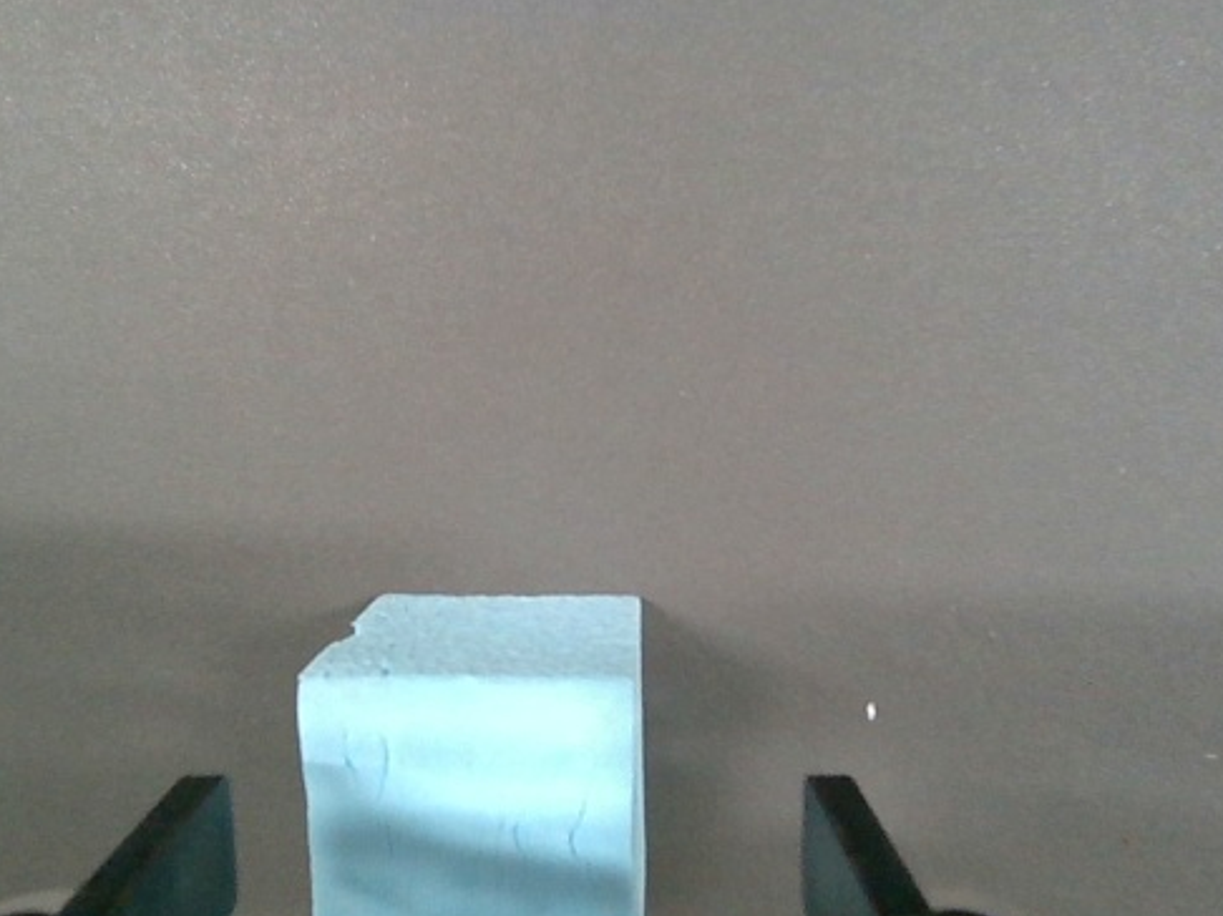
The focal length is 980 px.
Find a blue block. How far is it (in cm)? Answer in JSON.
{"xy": [469, 726], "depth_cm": 16.3}
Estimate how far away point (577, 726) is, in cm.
16.3
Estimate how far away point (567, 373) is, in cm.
21.5
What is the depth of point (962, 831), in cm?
22.1
